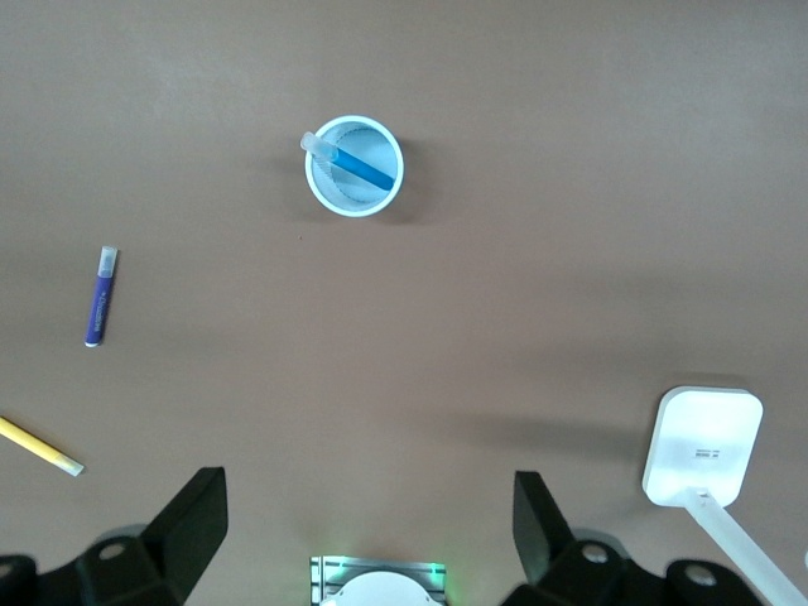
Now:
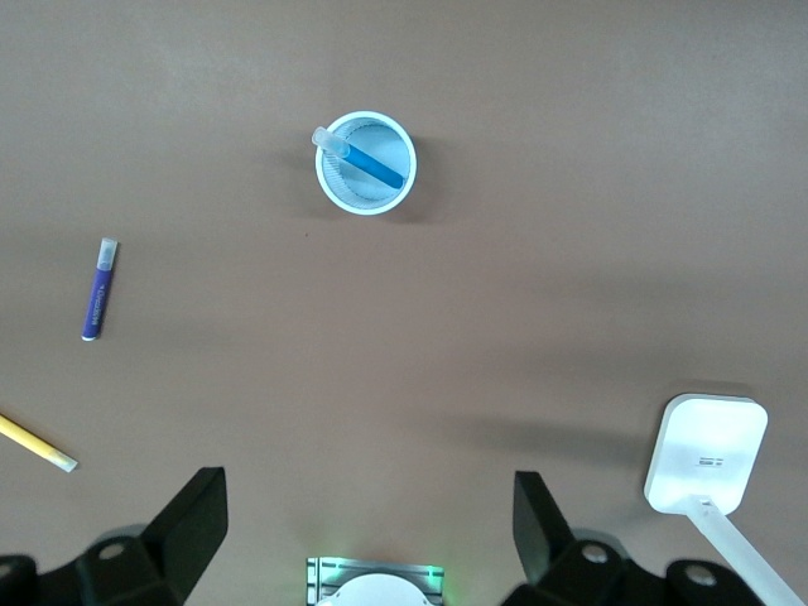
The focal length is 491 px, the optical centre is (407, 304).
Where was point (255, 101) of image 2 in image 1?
[247, 109]
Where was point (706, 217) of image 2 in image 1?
[694, 211]
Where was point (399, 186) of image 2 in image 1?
[389, 187]
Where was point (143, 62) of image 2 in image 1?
[137, 74]
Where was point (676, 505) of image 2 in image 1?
[674, 498]
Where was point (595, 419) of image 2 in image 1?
[591, 414]
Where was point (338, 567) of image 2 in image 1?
[342, 566]
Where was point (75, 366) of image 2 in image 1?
[79, 372]
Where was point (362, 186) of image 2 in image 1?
[353, 188]
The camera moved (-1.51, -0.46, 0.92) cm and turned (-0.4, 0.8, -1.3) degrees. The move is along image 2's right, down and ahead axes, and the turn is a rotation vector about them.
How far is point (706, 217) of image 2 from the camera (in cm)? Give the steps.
Same point in image 1: (694, 211)
Lens distortion: small
Corrected for the turn = (694, 211) rotated by (0.4, -0.8, 1.3) degrees = (687, 215)
Shift in x = 687 - 706 = -19 px
Pixels from centre = 687 - 407 = 280 px
Depth = (focal length * move right - pixels from centre * move ahead) / shift = (491 * (-1.51) - 280 * 0.92) / (-19) = (-741.41 - 257.6) / (-19) = -999.01 / (-19) = 52.6 cm
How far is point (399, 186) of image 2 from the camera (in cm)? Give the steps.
Same point in image 1: (389, 187)
Lens distortion: small
Corrected for the turn = (389, 187) rotated by (0.4, -0.8, 1.3) degrees = (385, 183)
Shift in x = 385 - 399 = -14 px
Pixels from centre = 385 - 407 = -22 px
Depth = (focal length * move right - pixels from centre * move ahead) / shift = (491 * (-1.51) - (-22) * 0.92) / (-14) = (-741.41 - (-20.24)) / (-14) = -721.17 / (-14) = 51.5 cm
